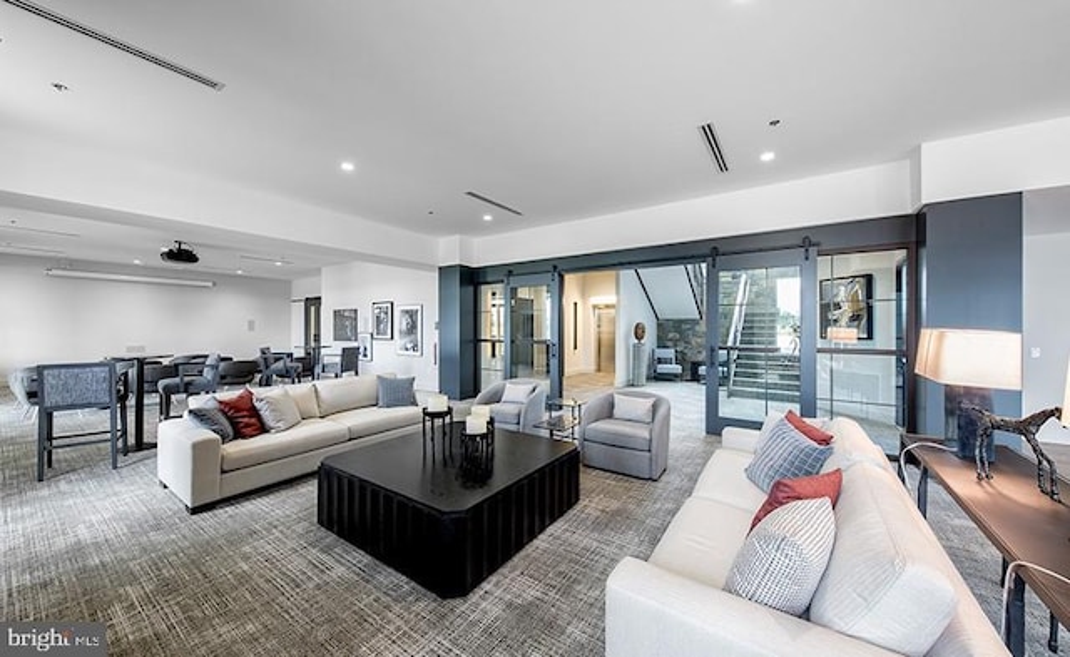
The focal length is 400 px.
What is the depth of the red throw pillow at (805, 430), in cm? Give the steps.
Edges: (784, 414), (830, 443)
Real span ≈ 33.5 cm
Span in pixels = √((830 − 784)² + (443 − 414)²) = 54 px
Depth = focal length × real span / span in pixels = 400 × 33.5 / 54 = 248.1 cm
